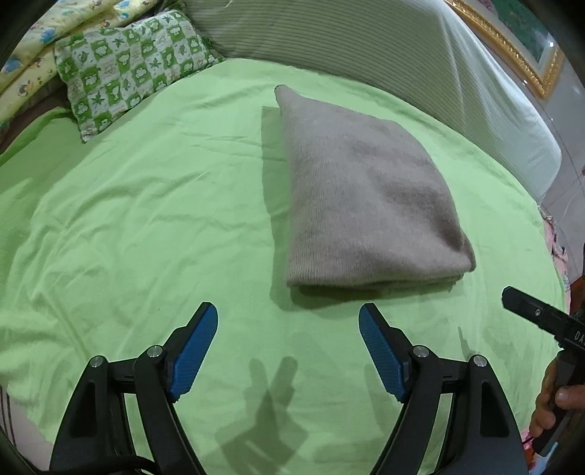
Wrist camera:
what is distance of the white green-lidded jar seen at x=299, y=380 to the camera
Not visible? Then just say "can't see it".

can't see it

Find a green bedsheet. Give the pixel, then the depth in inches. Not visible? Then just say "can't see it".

x=146, y=227, 8.3 inches

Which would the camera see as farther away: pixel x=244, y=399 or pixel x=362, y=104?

pixel x=362, y=104

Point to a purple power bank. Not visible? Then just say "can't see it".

can't see it

